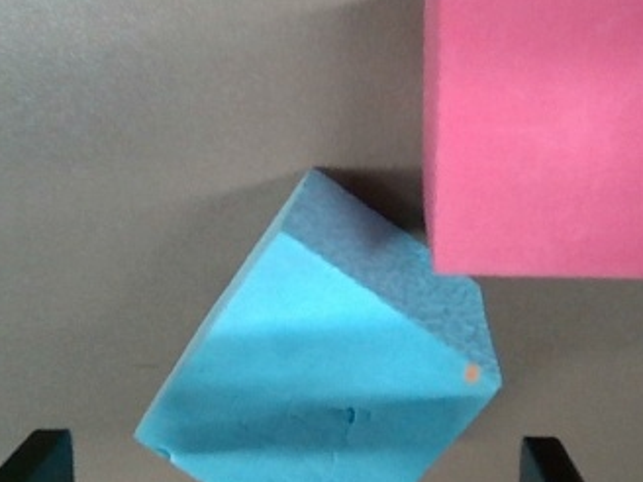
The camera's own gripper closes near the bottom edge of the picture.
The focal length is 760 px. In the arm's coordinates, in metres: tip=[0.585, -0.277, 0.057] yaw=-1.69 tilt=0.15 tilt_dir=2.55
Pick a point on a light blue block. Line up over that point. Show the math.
Light blue block: pixel (342, 363)
Going straight down, the gripper lands at: (300, 461)
Error right in the picture ≈ 0.009 m
Error up in the picture ≈ 0.024 m
Picture right, in the arm's axes = (cos(yaw), sin(yaw)) = (cos(-1.69), sin(-1.69)) = (-0.119, -0.993)
Picture up, in the arm's axes = (-sin(yaw), cos(yaw)) = (0.993, -0.119)
Move = error right × picture right + error up × picture up = 0.009 × (-0.119, -0.993) + 0.024 × (0.993, -0.119) = (0.023, -0.012) m
Goal = tip + move = (0.585, -0.277) + (0.023, -0.012) = (0.608, -0.289) m
Distance to move = √(0.023² + (-0.012)²) = 0.026 m
Lined up already (within 0.02 m)? 0.026 ≥ 0.02, so no
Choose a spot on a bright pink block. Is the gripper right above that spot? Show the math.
Bright pink block: pixel (589, 98)
Going straight down, the gripper lands at: (300, 461)
Error right in the picture ≈ 0.058 m
Error up in the picture ≈ 0.080 m
Picture right, in the arm's axes = (cos(yaw), sin(yaw)) = (cos(-1.69), sin(-1.69)) = (-0.119, -0.993)
Picture up, in the arm's axes = (-sin(yaw), cos(yaw)) = (0.993, -0.119)
Move = error right × picture right + error up × picture up = 0.058 × (-0.119, -0.993) + 0.080 × (0.993, -0.119) = (0.073, -0.067) m
Goal = tip + move = (0.585, -0.277) + (0.073, -0.067) = (0.658, -0.344) m
Distance to move = √(0.073² + (-0.067)²) = 0.099 m
Lined up (within 0.02 m)? 0.099 ≥ 0.02, so no
